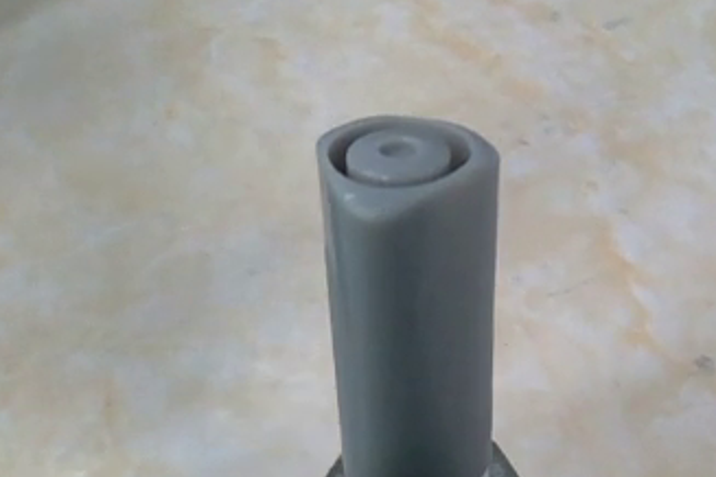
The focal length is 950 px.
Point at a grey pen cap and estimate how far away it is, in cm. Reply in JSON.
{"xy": [406, 167], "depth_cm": 8.5}
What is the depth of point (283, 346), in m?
0.353
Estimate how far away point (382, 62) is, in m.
0.402
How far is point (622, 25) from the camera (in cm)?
38.8
